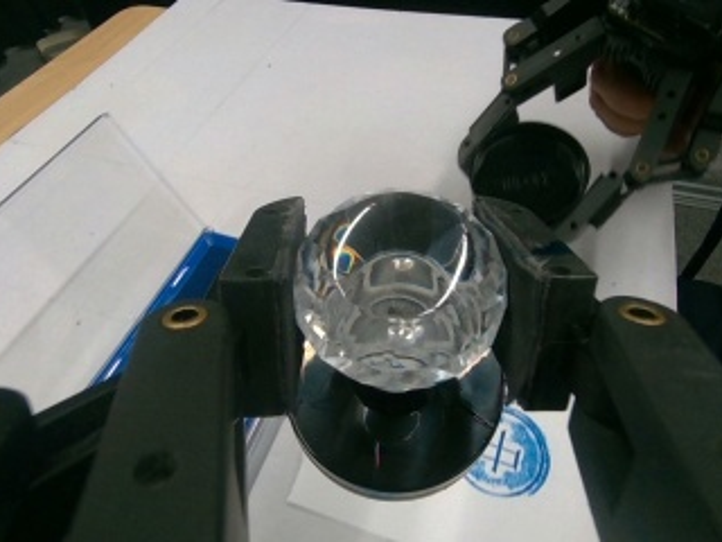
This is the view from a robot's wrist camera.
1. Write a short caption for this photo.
Gripper holding a clear faceted crystal handle
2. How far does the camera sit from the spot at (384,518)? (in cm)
20
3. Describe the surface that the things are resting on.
They are on a flat white tabletop or sheet.
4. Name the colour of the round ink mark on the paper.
The round ink mark is blue.
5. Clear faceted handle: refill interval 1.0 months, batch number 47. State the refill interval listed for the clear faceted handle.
The listed refill interval is 1.0 months.
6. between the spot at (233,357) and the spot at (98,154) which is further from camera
spot at (98,154)
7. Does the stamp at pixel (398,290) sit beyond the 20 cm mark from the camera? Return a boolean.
false
